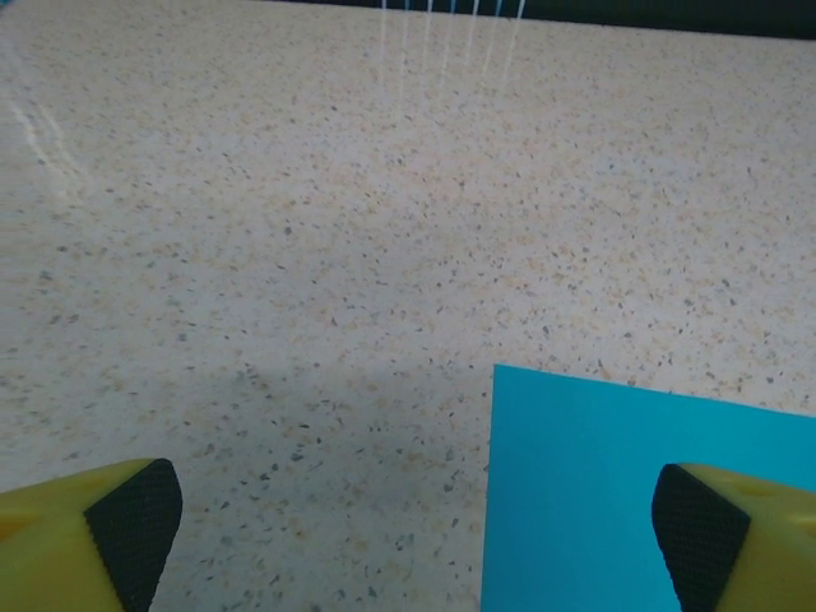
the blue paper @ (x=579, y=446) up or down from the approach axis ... down
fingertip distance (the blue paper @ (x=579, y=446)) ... 11.0 centimetres
